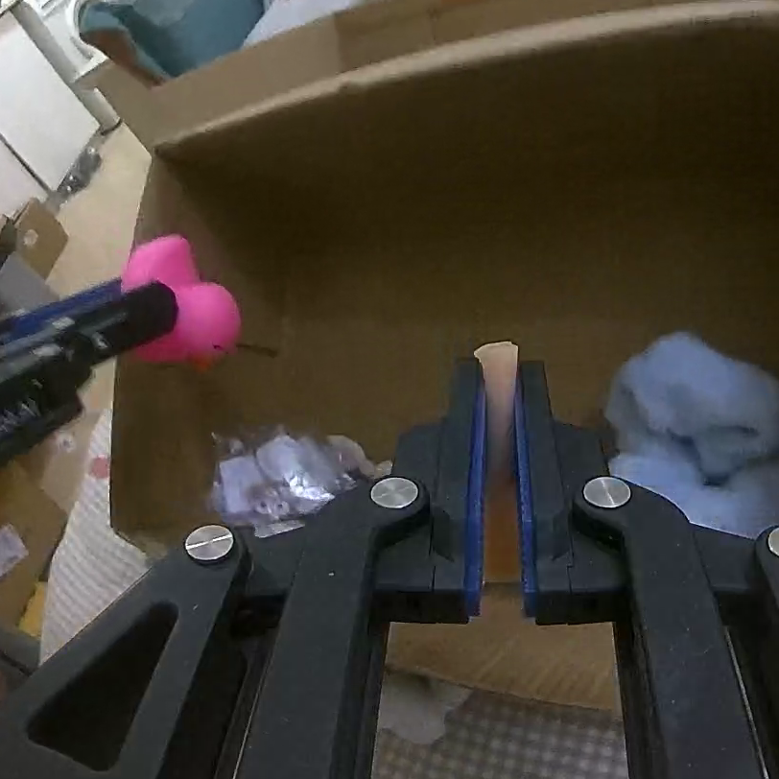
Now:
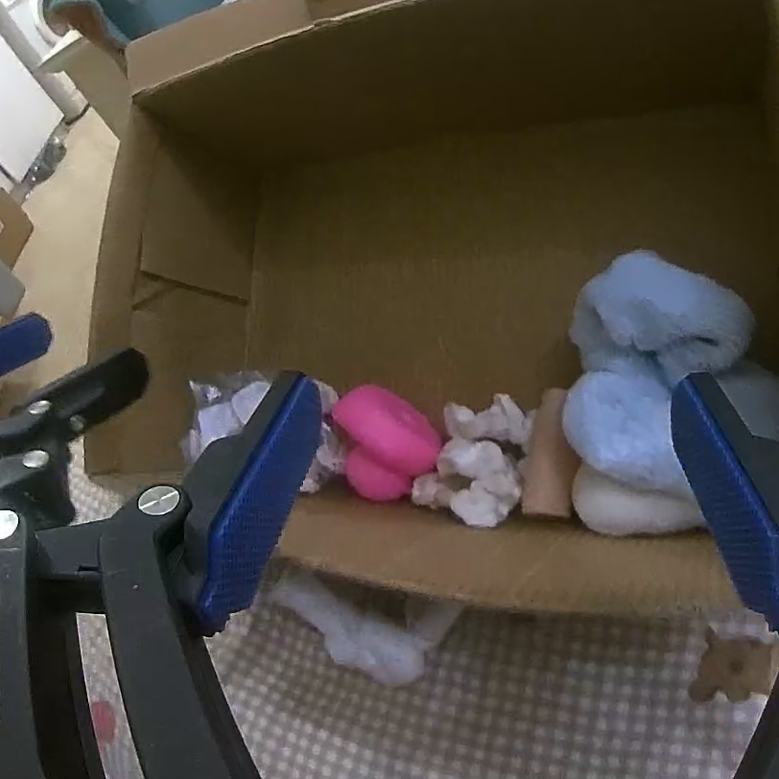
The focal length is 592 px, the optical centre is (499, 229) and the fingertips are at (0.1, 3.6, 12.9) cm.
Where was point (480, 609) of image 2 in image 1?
[495, 693]
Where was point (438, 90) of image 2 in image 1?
[472, 151]
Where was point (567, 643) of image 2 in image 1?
[584, 723]
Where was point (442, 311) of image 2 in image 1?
[474, 377]
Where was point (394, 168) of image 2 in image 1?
[428, 223]
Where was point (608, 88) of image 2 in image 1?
[650, 151]
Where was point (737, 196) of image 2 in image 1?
out of view
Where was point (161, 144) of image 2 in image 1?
[185, 194]
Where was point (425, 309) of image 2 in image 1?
[457, 374]
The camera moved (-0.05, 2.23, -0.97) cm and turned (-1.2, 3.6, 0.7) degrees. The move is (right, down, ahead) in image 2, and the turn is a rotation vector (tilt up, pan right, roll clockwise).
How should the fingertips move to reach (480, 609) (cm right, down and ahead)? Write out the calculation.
Same point in image 1: (495, 693)
Lens distortion: too large to triangulate
Depth ≈ 20.3 cm
Right of the camera ≈ -0.8 cm
Down from the camera ≈ 15.3 cm
From the fingertips = (right, down, depth) - fingertips = (-0.8, 15.3, 20.3) - (0.1, 3.6, 12.9) = (-0.9, 11.7, 7.4) cm
If I closed now, would that point be between the fingertips? no
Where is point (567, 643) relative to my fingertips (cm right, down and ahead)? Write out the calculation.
Same point in image 1: (584, 723)
Lens distortion: too large to triangulate
Depth ≈ 18.3 cm
Right of the camera ≈ 2.6 cm
Down from the camera ≈ 15.7 cm
From the fingertips = (right, down, depth) - fingertips = (2.6, 15.7, 18.3) - (0.1, 3.6, 12.9) = (2.5, 12.1, 5.4) cm
If I closed now, would that point be between the fingertips? no
